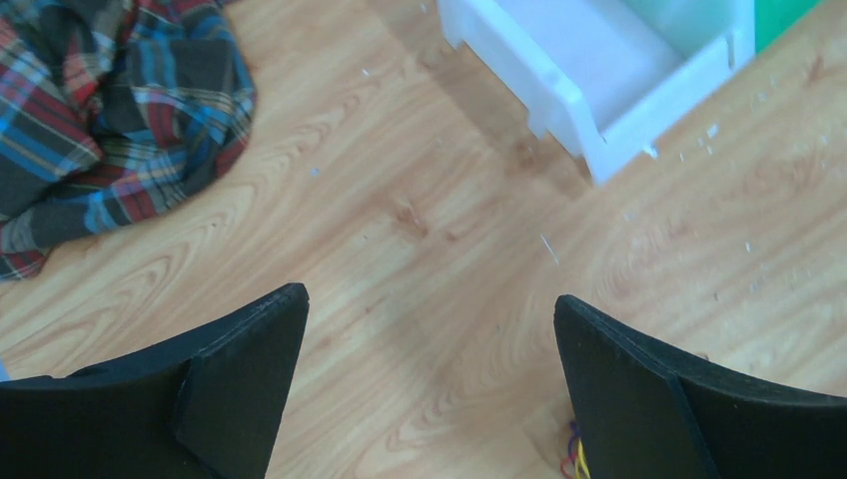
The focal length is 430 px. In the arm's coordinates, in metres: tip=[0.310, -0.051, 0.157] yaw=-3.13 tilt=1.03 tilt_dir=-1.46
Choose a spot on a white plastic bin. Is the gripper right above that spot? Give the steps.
White plastic bin: pixel (609, 64)
Spot straight below the gripper: (464, 304)
Gap right in the picture ≈ 0.098 m
Gap up in the picture ≈ 0.165 m
Picture right, in the arm's axes = (cos(yaw), sin(yaw)) = (cos(-3.13), sin(-3.13)) = (-1.000, -0.012)
Picture up, in the arm's axes = (-sin(yaw), cos(yaw)) = (0.012, -1.000)
Move = gap right × picture right + gap up × picture up = 0.098 × (-1.000, -0.012) + 0.165 × (0.012, -1.000) = (-0.096, -0.166) m
Target = tip + move = (0.310, -0.051) + (-0.096, -0.166) = (0.214, -0.217) m
Distance to move = √((-0.096)² + (-0.166)²) = 0.192 m
Lined up (within 0.02 m)? 0.192 ≥ 0.02, so no
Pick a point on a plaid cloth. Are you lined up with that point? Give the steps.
Plaid cloth: pixel (128, 90)
Spot straight below the gripper: (464, 304)
Gap right in the picture ≈ -0.247 m
Gap up in the picture ≈ 0.151 m
Picture right, in the arm's axes = (cos(yaw), sin(yaw)) = (cos(-3.13), sin(-3.13)) = (-1.000, -0.012)
Picture up, in the arm's axes = (-sin(yaw), cos(yaw)) = (0.012, -1.000)
Move = gap right × picture right + gap up × picture up = -0.247 × (-1.000, -0.012) + 0.151 × (0.012, -1.000) = (0.249, -0.148) m
Target = tip + move = (0.310, -0.051) + (0.249, -0.148) = (0.559, -0.199) m
Distance to move = √(0.249² + (-0.148)²) = 0.290 m
Lined up (within 0.02 m)? 0.290 ≥ 0.02, so no
